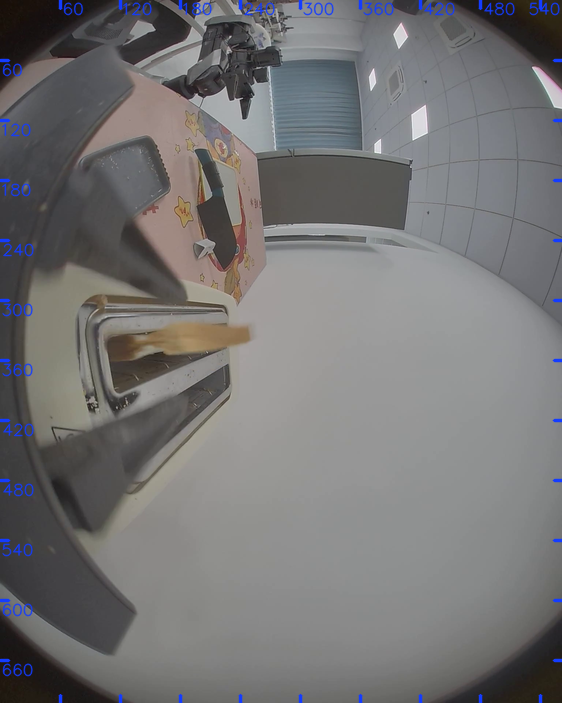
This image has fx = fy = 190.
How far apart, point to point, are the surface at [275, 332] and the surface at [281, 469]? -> Straight-line distance, the surface at [275, 332] to the surface at [281, 469]: 34.2 centimeters.
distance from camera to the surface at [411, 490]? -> From the viewpoint of this photo, the surface at [411, 490] is 19.5 centimeters away.
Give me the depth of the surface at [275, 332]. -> The distance between the camera and the surface at [275, 332] comes out to 50.3 centimeters.
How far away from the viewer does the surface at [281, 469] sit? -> The image puts the surface at [281, 469] at a depth of 23.9 centimeters.
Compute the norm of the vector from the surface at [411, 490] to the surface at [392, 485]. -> The estimated distance from the surface at [392, 485] to the surface at [411, 490] is 3.1 centimeters.
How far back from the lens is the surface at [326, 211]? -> The distance between the lens and the surface at [326, 211] is 108.0 centimeters.
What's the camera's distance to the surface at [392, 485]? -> Looking through the camera, the surface at [392, 485] is about 20.6 centimeters away.
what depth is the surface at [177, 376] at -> The scene depth at the surface at [177, 376] is 9.7 centimeters.
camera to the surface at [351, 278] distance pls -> By my estimate, the surface at [351, 278] is 80.5 centimeters from the camera.
